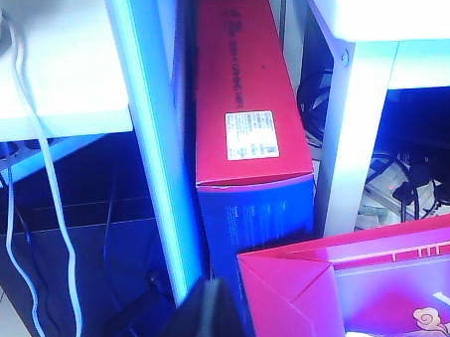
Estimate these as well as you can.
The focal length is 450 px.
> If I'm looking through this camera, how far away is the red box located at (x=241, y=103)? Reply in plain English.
The estimated depth of the red box located at (x=241, y=103) from the camera is 19 in.
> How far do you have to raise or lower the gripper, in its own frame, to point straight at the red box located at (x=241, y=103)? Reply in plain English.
For the arm to point straight at the red box located at (x=241, y=103), its up/down shift in the tool frame is 6 in down.
